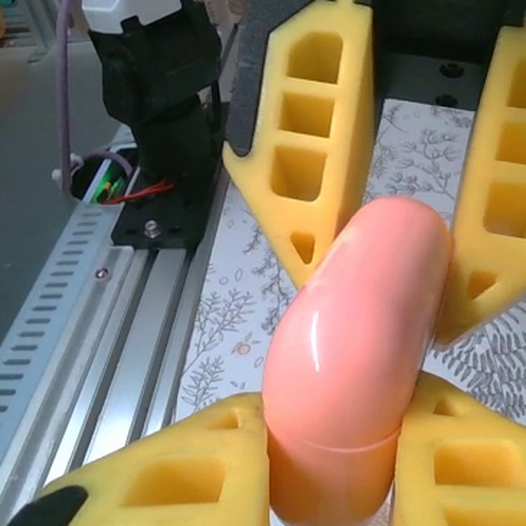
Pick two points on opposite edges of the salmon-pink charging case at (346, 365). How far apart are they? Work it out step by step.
Real size ≈ 2.0 cm
Edges: (271, 345), (413, 384)
Size in pixels = √((413 − 271)² + (384 − 345)²) = 147 px
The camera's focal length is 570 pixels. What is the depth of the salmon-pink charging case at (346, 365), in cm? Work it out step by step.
Distance = focal length × real size ÷ size in pixels = 570 × 2.0 ÷ 147 = 7.8 cm
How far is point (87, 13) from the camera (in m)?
0.382
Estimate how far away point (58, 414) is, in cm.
33.3
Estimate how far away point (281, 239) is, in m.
0.110
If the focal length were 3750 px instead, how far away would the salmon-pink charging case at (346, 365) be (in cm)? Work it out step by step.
Distance = focal length × real size ÷ size in pixels = 3750 × 2.0 ÷ 147 = 51.0 cm
